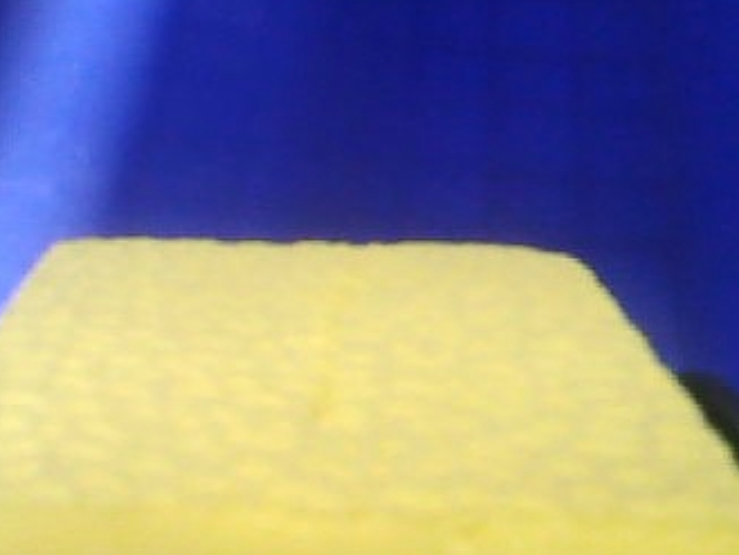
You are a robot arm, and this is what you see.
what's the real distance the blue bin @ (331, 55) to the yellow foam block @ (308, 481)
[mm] About 379 mm.
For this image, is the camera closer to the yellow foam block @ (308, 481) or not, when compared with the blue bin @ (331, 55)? Yep.
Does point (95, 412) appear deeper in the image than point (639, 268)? Nope.
